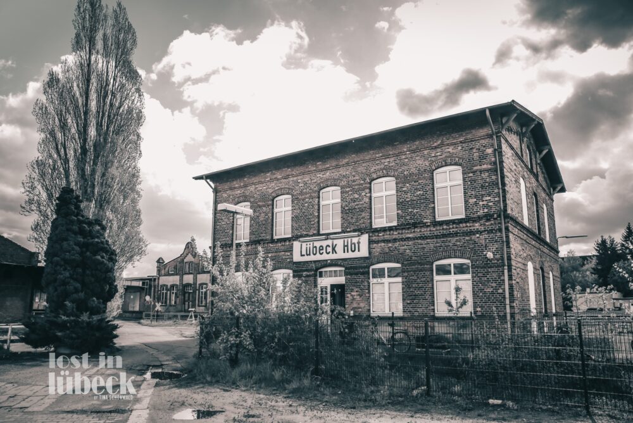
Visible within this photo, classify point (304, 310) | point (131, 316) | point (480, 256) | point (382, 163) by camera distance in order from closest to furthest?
1. point (304, 310)
2. point (480, 256)
3. point (382, 163)
4. point (131, 316)

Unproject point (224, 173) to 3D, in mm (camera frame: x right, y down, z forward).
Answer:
(-4439, -1830, 20625)

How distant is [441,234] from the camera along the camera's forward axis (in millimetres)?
14055

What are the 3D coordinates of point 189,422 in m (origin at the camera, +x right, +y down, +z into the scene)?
(-2.00, 3.31, 6.75)

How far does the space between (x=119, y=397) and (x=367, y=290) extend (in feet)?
29.5

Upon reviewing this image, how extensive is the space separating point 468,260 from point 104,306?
12.0 m

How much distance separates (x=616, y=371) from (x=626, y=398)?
0.42 m

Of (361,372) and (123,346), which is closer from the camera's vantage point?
(361,372)

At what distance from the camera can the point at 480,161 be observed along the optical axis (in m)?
13.8

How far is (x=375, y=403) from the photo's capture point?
7.78m

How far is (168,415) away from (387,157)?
37.3 ft

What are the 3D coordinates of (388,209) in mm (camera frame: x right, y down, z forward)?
(2640, -69, 15586)

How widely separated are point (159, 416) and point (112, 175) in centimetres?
1467

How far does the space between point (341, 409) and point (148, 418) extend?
322 centimetres

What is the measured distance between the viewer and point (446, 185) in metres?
14.4

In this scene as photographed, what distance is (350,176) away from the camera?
16.6 metres

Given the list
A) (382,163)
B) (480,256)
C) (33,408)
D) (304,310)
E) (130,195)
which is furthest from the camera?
(130,195)

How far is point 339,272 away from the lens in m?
16.4

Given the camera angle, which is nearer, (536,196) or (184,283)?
(536,196)

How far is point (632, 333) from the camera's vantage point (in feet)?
22.7

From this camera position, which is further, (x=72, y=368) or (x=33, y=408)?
(x=72, y=368)

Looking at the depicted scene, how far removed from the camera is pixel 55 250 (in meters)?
13.8

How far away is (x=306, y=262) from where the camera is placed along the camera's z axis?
17016 millimetres
